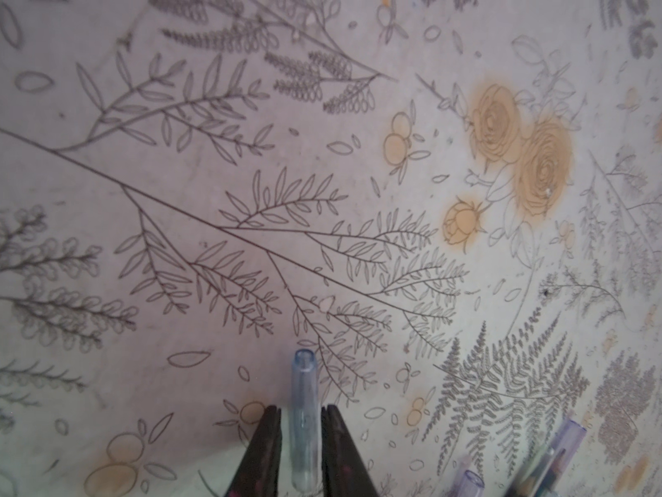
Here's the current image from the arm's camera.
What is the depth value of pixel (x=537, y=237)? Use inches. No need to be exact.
roughly 6 inches
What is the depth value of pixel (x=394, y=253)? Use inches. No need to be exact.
roughly 4 inches
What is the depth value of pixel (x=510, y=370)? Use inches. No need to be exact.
roughly 6 inches
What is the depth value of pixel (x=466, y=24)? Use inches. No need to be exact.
roughly 4 inches
